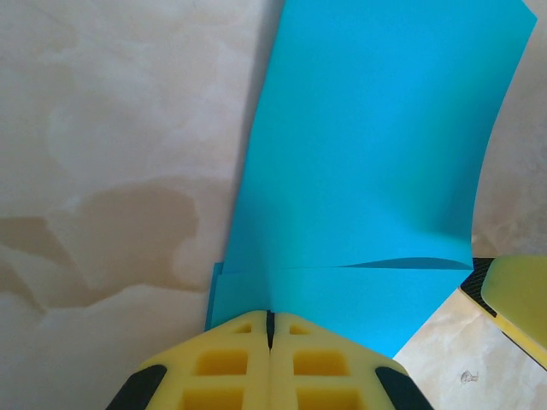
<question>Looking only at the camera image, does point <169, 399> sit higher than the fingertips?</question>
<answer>No.</answer>
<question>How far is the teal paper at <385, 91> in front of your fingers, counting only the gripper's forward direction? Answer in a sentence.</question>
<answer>Measured along the approach axis, the fingertips are short of the teal paper at <385, 91> by 38 mm.</answer>
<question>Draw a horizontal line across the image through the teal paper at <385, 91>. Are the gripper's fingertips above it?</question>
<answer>No.</answer>
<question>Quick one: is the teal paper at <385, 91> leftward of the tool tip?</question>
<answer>no</answer>
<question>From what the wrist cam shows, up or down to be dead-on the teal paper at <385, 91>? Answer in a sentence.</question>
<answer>In the camera picture, the vertical way to aim at the teal paper at <385, 91> is up.</answer>
